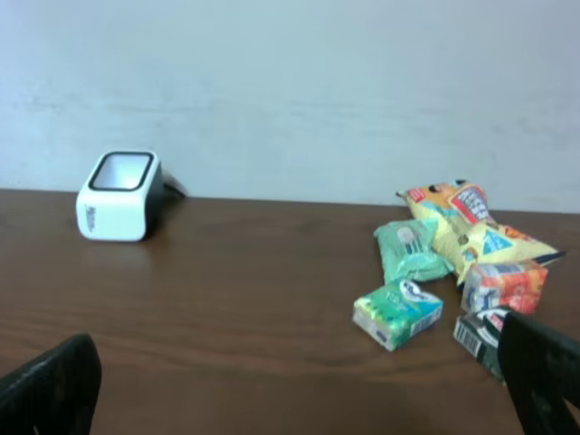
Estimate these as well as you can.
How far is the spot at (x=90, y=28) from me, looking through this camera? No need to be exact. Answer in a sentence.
The spot at (x=90, y=28) appears at a camera distance of 0.54 m.
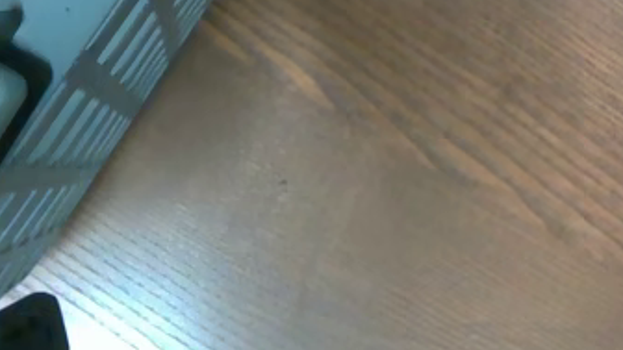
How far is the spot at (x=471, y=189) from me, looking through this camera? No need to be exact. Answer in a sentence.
The spot at (x=471, y=189) appears at a camera distance of 0.39 m.
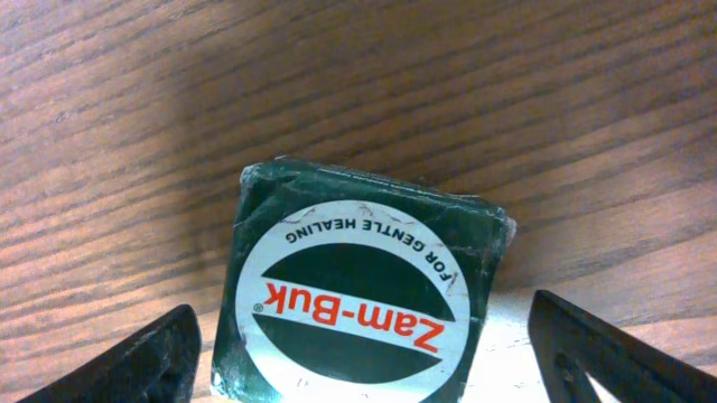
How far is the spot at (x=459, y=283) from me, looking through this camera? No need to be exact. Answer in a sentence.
The spot at (x=459, y=283) appears at a camera distance of 0.08 m.
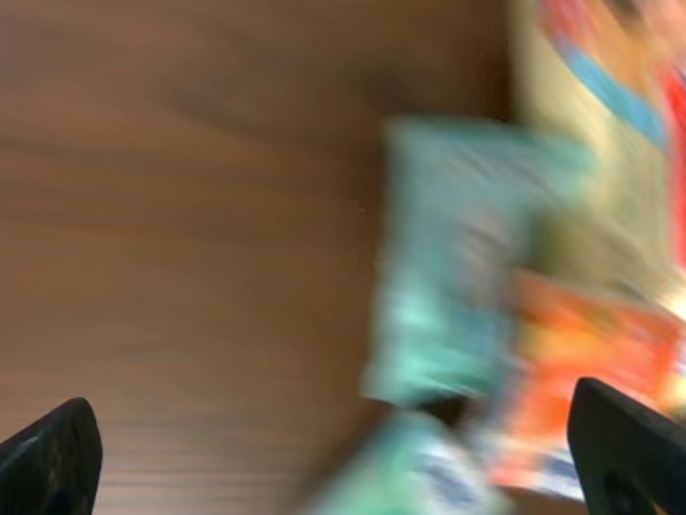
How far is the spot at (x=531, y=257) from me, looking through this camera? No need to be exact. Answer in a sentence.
The spot at (x=531, y=257) appears at a camera distance of 0.22 m.
